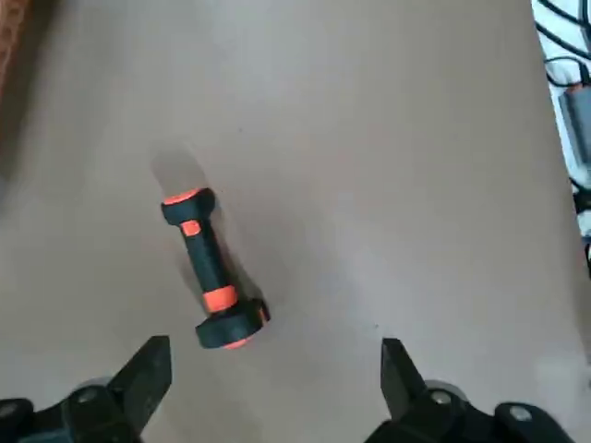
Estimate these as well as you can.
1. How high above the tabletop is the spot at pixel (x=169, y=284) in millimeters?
Its height is 0 mm.
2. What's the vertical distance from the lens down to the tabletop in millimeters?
The camera is at 410 mm.
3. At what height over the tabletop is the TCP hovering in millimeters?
I'd estimate 272 mm.
